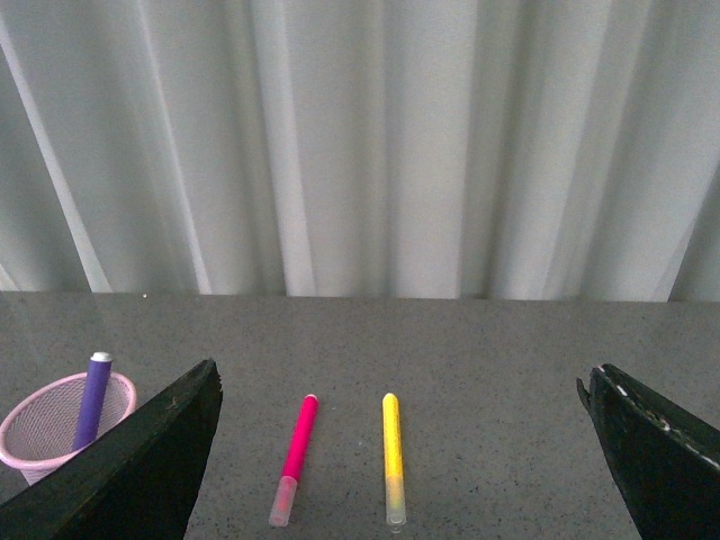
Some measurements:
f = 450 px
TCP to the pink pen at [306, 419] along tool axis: 231 millimeters
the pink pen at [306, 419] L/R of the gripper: Left
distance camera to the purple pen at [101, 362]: 355 millimeters
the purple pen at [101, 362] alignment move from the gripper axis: Left: 215 millimeters; down: 168 millimeters
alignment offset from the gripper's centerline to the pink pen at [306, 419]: Left: 61 millimeters; down: 269 millimeters
